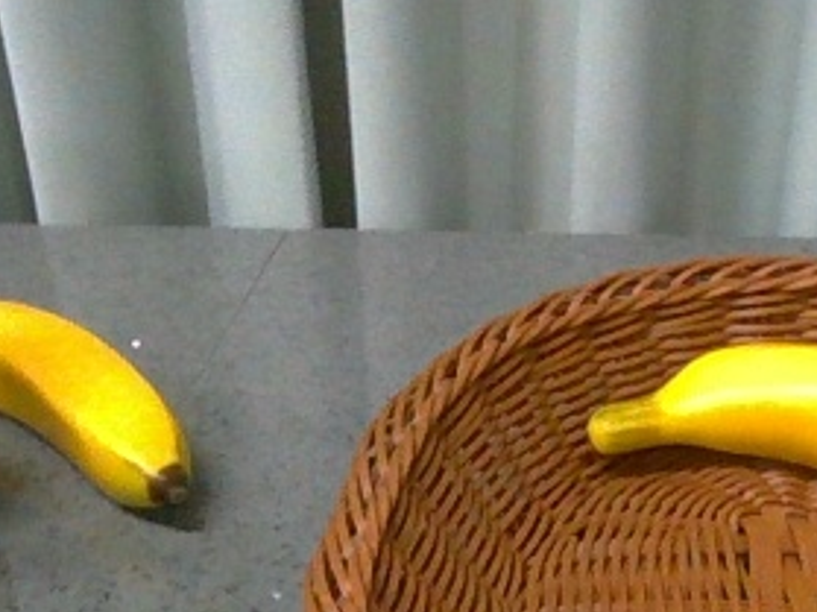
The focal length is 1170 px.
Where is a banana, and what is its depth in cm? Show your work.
Location: (27, 364)
Edge pixels: (14, 416), (75, 323)
Size in the image = sqrt((75 - 14)**2 + (416 - 323)**2) = 111 px
True size ~ 4.1 cm
Depth = focal length * true size / size in the image = 1170 * 4.1 / 111 = 43.2 cm
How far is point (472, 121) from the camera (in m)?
0.63
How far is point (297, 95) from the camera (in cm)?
60.3
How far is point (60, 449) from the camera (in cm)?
41.3
